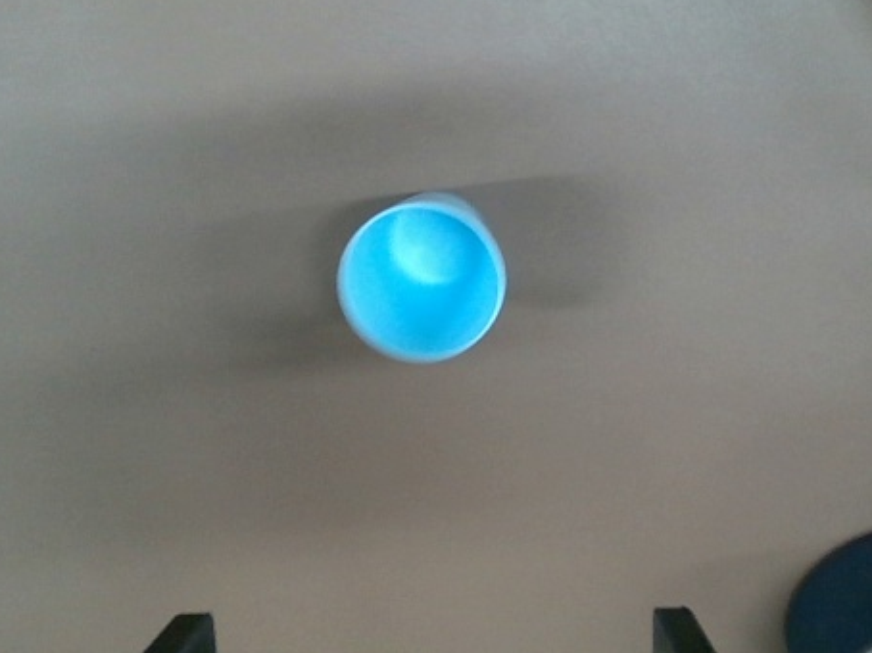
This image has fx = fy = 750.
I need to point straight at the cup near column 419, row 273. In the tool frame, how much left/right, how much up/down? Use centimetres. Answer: left 2.5 centimetres, up 7.2 centimetres
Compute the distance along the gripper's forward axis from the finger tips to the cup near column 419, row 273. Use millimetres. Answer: 276 millimetres
